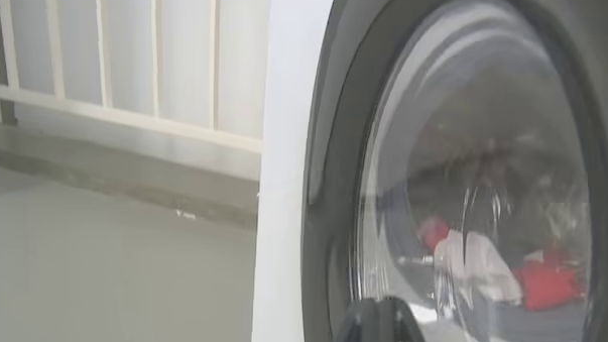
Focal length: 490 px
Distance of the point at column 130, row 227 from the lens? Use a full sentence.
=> Seen from the camera, the point at column 130, row 227 lies at a depth of 4.9 ft.
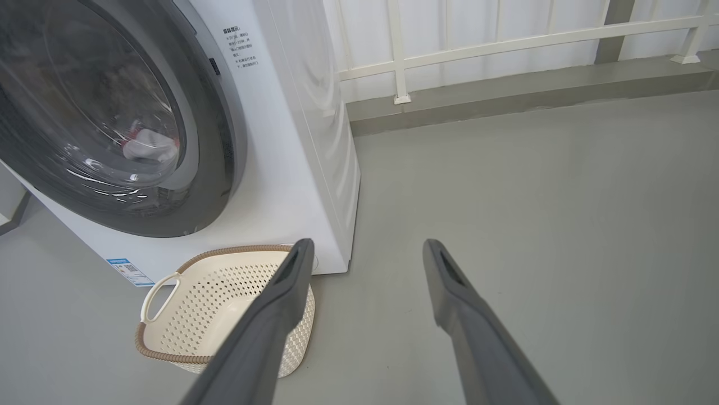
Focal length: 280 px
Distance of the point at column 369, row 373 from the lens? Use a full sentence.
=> Seen from the camera, the point at column 369, row 373 lies at a depth of 1.6 ft.
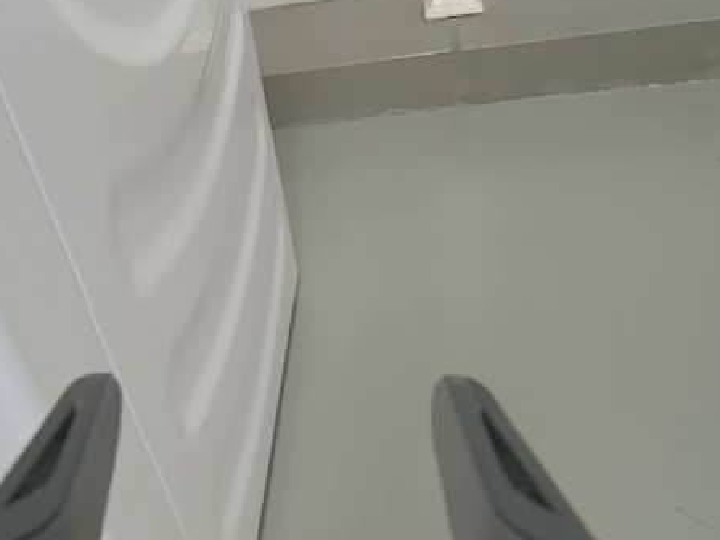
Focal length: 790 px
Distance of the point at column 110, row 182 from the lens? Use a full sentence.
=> Seen from the camera, the point at column 110, row 182 lies at a depth of 1.1 ft.
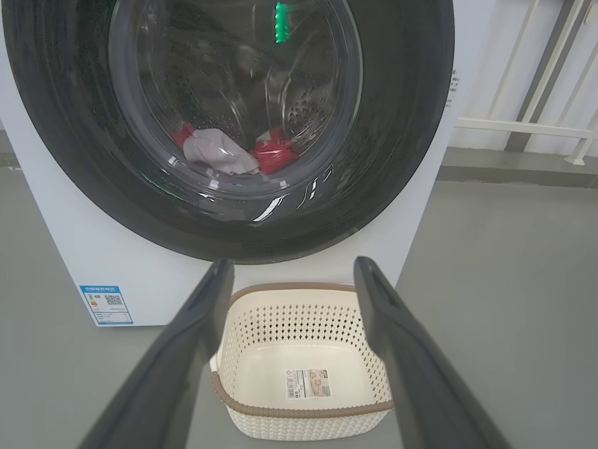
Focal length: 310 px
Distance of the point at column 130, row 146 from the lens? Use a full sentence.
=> Seen from the camera, the point at column 130, row 146 lies at a depth of 1.3 ft.
